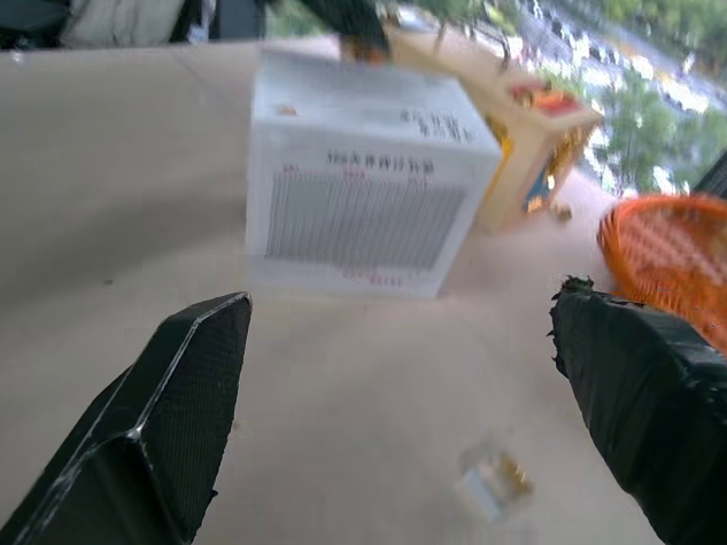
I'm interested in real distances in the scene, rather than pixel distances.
distance between the spot at (440, 297) and the spot at (681, 236): 25.9 centimeters.
camera range to the spot at (196, 446): 7.2 centimeters.
Euclidean the spot at (610, 430)–the spot at (708, 236): 47.8 centimeters.
depth reading for the spot at (316, 255): 33.2 centimeters.
the spot at (141, 485) depth: 6.0 centimeters.
the spot at (440, 297) distance to camera: 40.0 centimeters.
